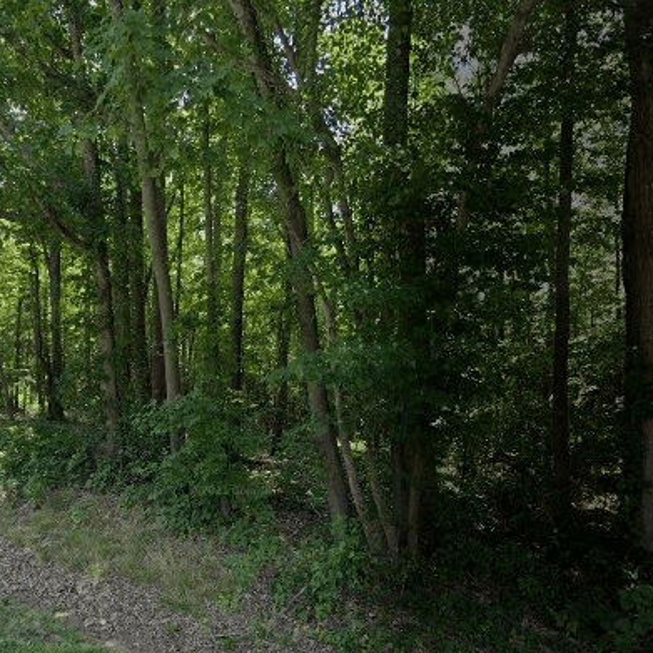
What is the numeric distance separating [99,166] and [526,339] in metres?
7.33

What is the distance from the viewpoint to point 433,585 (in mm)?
6378

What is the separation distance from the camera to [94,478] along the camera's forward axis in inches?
362

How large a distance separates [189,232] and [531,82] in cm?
1086

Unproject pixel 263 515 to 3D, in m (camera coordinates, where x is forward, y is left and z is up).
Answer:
(7.67, 0.81, -2.40)

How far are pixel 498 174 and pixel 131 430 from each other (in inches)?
273

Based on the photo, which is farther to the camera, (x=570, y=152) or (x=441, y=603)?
(x=570, y=152)

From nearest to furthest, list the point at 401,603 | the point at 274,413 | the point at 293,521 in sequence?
the point at 401,603 → the point at 293,521 → the point at 274,413

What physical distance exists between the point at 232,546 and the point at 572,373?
5.70 meters

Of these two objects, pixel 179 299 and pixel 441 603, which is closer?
pixel 441 603

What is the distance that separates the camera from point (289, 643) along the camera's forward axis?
5.72 m

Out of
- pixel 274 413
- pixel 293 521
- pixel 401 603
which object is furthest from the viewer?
pixel 274 413

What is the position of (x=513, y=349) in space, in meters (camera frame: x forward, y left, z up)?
(8.22, -2.41, -0.34)

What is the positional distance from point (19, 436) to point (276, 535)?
221 inches

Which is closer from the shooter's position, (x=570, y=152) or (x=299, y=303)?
(x=299, y=303)

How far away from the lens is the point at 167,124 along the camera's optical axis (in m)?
6.56

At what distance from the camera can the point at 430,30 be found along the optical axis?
744cm

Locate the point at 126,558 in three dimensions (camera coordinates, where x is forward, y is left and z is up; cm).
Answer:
(720, 242, -281)

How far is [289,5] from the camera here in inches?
262

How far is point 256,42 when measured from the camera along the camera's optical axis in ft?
20.3

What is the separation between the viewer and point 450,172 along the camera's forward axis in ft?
19.3

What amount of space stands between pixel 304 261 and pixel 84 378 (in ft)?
25.1

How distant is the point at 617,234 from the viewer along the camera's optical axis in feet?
33.9
